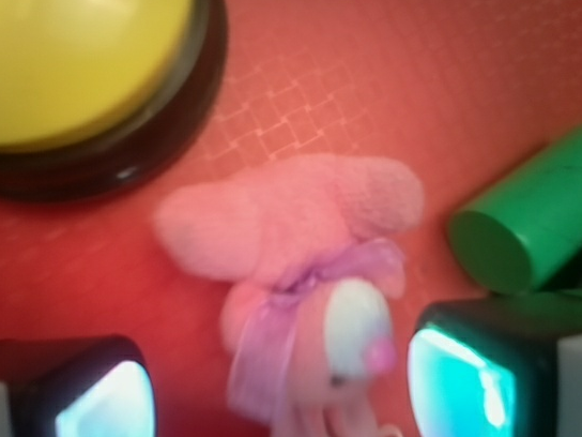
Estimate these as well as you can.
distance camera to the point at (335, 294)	0.074m
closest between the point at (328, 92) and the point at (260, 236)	the point at (260, 236)
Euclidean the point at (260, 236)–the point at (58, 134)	0.043m
